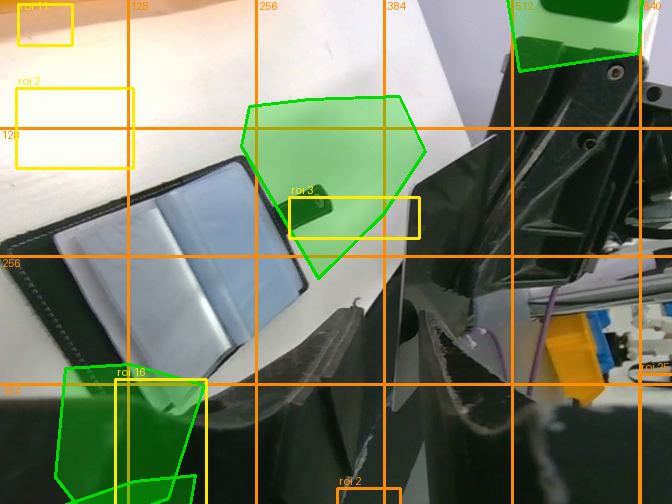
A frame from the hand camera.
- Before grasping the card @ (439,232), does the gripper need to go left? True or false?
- False.
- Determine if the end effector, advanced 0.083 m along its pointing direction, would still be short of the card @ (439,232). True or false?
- False.
